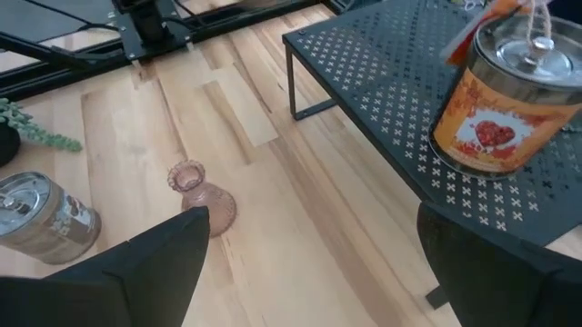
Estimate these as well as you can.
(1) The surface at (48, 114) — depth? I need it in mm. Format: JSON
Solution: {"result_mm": 503}
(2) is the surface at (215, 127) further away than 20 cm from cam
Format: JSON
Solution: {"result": true}
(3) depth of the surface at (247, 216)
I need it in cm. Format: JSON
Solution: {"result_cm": 37.3}
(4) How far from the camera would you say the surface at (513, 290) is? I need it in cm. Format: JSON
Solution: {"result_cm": 6.8}
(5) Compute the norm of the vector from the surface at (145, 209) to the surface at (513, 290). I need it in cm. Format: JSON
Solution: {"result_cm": 40.0}
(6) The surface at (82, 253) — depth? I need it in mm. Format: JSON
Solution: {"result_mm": 355}
